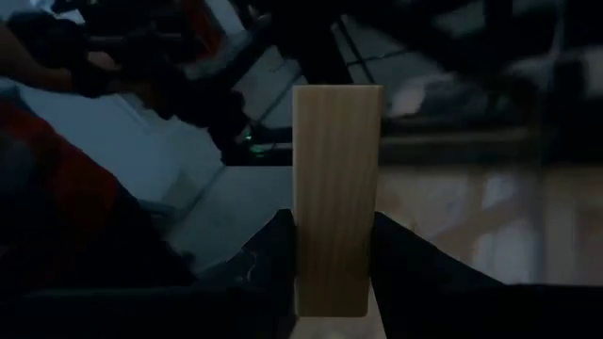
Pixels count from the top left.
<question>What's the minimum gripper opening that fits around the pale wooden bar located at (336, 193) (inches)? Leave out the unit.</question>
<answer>0.9</answer>
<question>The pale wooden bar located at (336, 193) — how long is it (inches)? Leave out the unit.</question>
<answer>2.9</answer>
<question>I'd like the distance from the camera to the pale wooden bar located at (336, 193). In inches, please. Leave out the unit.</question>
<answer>3.5</answer>
